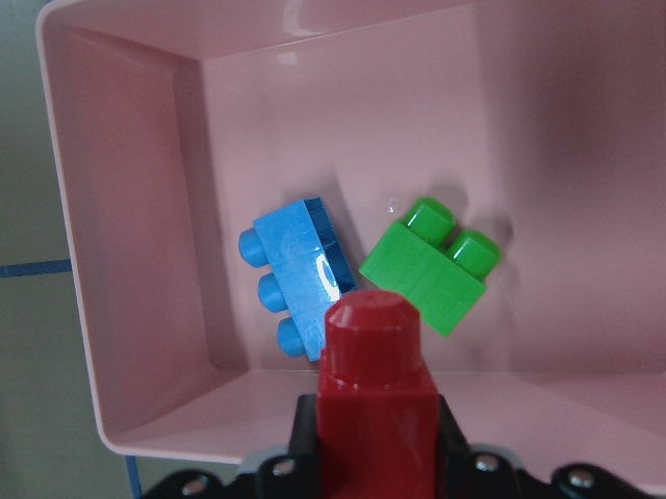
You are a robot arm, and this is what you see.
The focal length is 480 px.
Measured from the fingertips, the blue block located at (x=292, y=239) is 6.1 inches away.
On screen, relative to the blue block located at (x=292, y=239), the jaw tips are lower.
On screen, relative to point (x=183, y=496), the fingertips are higher.
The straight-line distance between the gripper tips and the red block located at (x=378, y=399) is 1.9 inches.
